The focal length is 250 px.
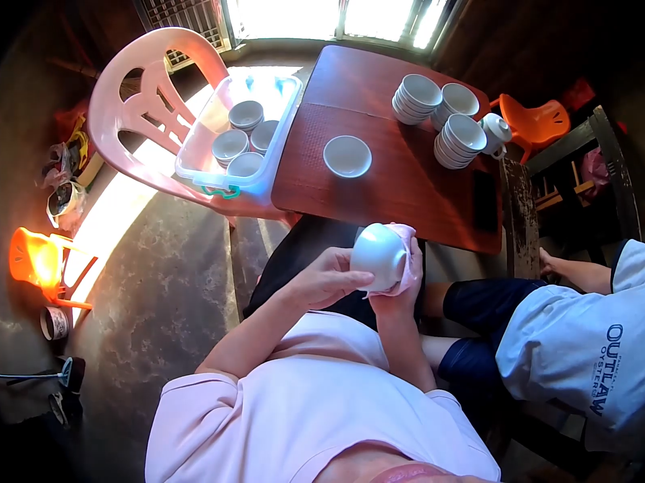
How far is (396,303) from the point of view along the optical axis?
0.339 meters

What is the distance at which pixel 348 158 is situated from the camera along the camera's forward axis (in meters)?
0.490

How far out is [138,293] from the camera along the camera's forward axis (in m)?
0.974

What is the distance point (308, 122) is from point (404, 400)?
0.596 metres

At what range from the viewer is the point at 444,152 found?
487mm

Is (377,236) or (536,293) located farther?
(536,293)

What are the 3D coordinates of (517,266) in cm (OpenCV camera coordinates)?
(55.1, 7.4, 54.3)

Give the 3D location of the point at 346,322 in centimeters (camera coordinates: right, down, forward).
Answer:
(4.4, 15.3, 44.6)

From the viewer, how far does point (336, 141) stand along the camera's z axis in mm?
491

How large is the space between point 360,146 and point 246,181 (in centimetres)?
24.4

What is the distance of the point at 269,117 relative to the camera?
0.635 metres

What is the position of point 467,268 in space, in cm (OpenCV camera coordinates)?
(68.9, 13.0, 103.1)

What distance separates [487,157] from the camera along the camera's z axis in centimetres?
55.2

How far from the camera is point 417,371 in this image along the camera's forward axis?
33.6cm

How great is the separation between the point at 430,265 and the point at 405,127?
2.394ft

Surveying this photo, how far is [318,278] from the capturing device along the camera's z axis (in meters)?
0.315

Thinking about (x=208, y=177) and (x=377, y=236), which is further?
(x=208, y=177)

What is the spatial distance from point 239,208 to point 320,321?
1.284 feet

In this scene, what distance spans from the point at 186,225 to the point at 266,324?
0.940 metres

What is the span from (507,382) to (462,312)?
8.73 inches
